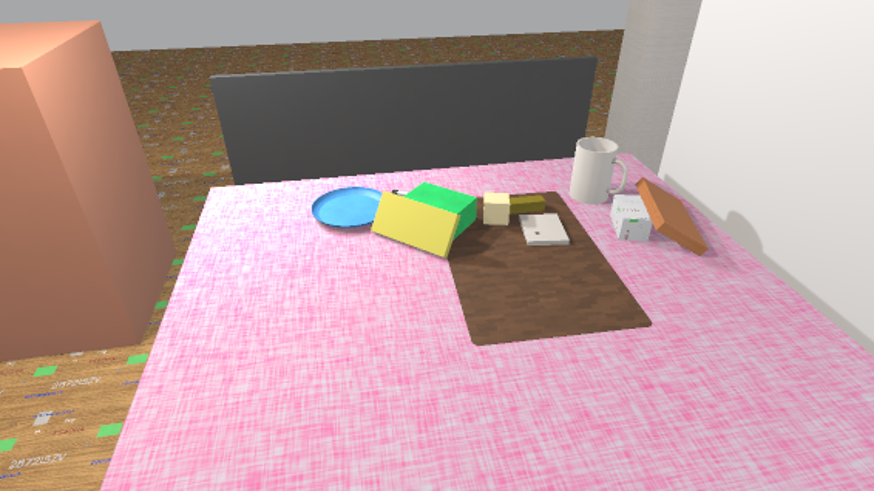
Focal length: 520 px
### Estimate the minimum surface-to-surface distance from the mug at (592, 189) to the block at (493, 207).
6.2 inches

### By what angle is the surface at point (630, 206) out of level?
0 degrees

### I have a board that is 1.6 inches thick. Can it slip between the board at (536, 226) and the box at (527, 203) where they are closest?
No

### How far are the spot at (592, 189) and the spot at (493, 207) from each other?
8.7 inches

